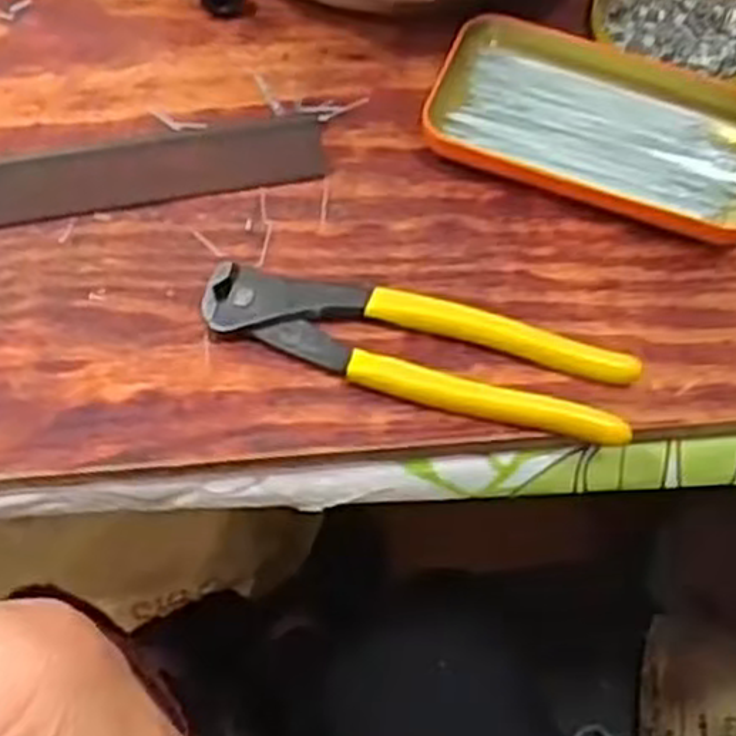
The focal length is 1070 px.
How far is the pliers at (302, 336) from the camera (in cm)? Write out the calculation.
Edge pixels: (201, 314), (626, 422)
Real size parallel to the image plane ≈ 16.6 cm
Size in pixels = √((626 − 201)² + (422 − 314)²) = 439 px
Distance = focal length × real size / size in pixels = 1070 × 16.6 / 439 = 40.5 cm
